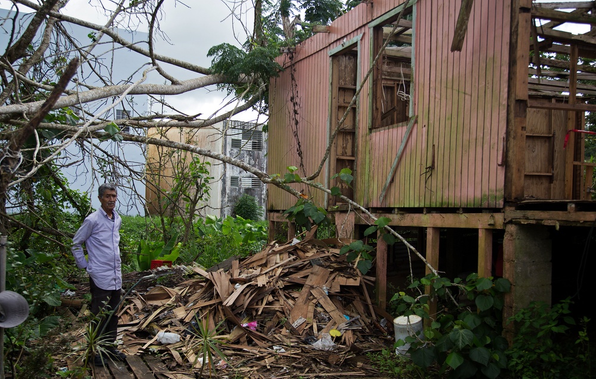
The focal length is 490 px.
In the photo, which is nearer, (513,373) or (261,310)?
(513,373)

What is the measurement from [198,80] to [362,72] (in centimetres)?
445

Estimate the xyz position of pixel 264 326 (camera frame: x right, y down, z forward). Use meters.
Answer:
(-0.49, 2.00, 7.11)

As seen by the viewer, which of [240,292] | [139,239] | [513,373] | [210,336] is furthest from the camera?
[139,239]

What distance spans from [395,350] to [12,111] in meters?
6.04

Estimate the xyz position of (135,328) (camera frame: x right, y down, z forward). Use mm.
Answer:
(-2339, 2000, 7025)

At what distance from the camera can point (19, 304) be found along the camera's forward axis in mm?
3241

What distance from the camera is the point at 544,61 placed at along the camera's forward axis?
8085 mm

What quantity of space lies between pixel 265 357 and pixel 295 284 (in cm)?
173

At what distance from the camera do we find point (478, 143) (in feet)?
20.2

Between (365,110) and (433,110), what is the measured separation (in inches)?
66.5

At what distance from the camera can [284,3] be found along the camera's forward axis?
15395 mm

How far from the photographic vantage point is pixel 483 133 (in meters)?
6.09

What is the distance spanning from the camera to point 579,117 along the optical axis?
789 cm

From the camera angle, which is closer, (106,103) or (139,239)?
(106,103)

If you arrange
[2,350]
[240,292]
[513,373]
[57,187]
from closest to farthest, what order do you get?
[2,350]
[513,373]
[240,292]
[57,187]

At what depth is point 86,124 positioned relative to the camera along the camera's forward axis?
6.02 meters

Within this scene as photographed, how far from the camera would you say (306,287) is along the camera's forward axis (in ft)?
25.0

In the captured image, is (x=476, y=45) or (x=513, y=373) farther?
(x=476, y=45)

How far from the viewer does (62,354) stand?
5442mm

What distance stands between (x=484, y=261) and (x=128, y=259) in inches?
317

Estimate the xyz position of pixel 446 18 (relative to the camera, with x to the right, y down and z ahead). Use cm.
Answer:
(207, -238, 680)

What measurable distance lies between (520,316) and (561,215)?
1.16m
